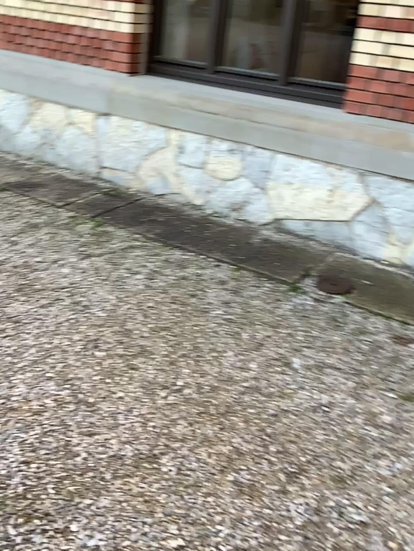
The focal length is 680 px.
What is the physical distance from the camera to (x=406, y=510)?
227 centimetres

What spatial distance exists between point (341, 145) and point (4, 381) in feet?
8.14

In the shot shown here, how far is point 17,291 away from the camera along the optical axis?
3.41 m

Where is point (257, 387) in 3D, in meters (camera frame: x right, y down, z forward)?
(0.20, 0.45, 2.84)

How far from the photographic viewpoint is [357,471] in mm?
2426

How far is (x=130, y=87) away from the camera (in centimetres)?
486

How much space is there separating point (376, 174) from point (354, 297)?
821mm

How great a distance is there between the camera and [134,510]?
2139 mm

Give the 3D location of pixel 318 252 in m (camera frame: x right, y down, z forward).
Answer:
(0.68, -0.15, 4.20)

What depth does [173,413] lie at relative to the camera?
262 cm

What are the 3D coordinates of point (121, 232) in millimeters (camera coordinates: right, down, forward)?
(-540, -270, 4290)

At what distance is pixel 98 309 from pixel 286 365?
944mm

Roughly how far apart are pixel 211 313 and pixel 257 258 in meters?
0.76

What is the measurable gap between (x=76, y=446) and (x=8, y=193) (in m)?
2.81

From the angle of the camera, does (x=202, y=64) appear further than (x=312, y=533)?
Yes

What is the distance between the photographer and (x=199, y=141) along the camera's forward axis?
4686mm

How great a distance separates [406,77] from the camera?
3.89 m

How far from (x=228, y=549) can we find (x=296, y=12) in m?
3.48

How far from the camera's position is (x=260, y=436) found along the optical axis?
255 centimetres
